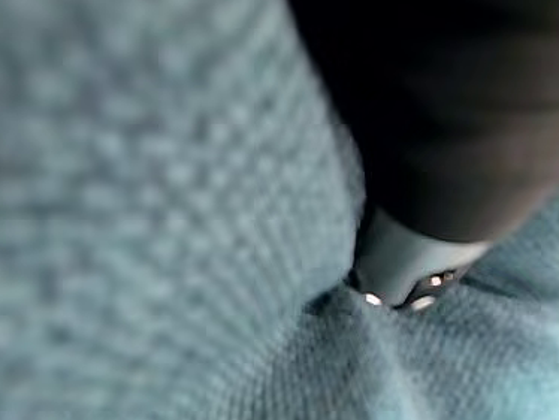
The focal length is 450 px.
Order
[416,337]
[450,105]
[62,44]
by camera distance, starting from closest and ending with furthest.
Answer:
[62,44] → [450,105] → [416,337]

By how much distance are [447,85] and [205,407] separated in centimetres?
5.9

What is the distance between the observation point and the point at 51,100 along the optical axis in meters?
0.05

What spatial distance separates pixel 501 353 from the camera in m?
0.10

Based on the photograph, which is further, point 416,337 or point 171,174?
point 416,337

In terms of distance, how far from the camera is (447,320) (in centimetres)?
9.7

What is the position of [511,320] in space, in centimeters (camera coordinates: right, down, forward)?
(5.0, 2.4, 9.9)

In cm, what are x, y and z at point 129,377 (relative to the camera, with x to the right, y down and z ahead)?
(-2.0, 2.2, 6.0)

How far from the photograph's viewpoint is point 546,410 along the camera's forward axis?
3.76 inches

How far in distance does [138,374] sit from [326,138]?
0.04m

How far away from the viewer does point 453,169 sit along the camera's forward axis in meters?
0.07

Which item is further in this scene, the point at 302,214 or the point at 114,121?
the point at 302,214

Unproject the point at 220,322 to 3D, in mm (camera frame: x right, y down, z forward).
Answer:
(-9, 16, 66)

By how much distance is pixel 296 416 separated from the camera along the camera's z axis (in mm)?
75

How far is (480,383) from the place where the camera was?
0.09 meters

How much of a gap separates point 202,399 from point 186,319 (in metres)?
0.02

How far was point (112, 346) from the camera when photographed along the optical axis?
2.25 inches

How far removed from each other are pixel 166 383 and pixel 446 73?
5.8cm

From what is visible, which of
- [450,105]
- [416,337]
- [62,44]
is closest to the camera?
[62,44]

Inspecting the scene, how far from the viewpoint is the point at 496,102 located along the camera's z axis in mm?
63

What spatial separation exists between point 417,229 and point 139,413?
2.16 inches

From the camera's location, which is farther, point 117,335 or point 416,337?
point 416,337

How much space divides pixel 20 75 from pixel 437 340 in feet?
0.28
